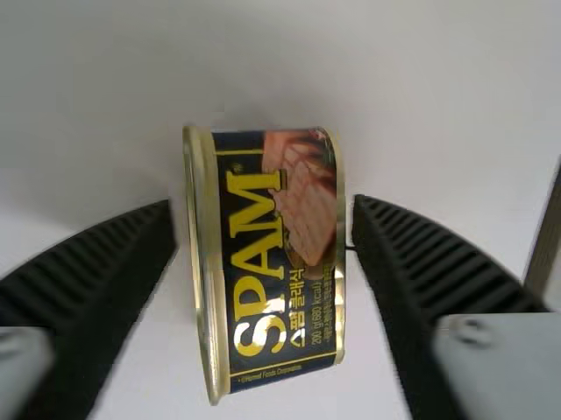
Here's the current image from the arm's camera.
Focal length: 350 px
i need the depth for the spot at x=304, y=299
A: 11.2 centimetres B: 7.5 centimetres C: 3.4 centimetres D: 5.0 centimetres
A

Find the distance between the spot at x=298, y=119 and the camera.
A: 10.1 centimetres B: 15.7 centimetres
B

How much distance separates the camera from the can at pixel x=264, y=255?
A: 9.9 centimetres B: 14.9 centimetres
A

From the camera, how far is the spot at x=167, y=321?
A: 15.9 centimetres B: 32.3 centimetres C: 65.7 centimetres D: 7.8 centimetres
A

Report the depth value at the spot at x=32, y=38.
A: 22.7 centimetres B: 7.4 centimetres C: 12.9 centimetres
C

